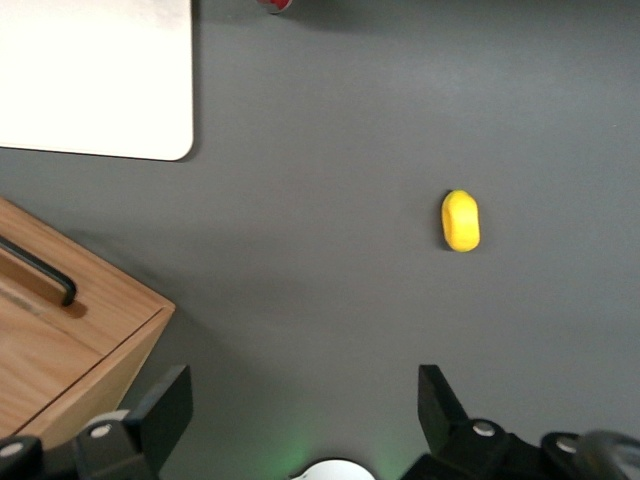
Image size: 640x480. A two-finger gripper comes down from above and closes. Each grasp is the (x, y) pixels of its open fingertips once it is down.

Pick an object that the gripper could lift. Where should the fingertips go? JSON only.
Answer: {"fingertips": [[435, 223], [480, 217]]}

